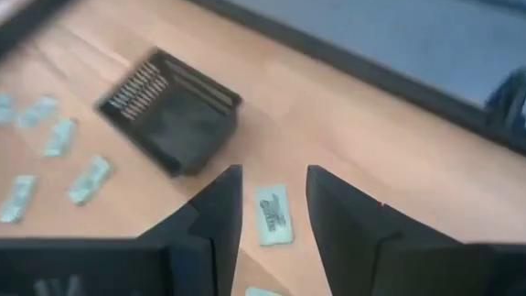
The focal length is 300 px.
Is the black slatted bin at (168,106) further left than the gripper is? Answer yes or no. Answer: Yes
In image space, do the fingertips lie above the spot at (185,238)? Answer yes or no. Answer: Yes.
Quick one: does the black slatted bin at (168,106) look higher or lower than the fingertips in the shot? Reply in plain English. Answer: The black slatted bin at (168,106) is higher in the shot.
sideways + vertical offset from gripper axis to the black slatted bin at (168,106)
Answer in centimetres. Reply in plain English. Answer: To center the black slatted bin at (168,106) on the tool axis, the gripper moves 11.3 centimetres to the left and 5.6 centimetres down.
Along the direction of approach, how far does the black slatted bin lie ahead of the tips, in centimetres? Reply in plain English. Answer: Moving straight along its axis, the tool tip reaches the level of the black slatted bin after 29.5 centimetres.
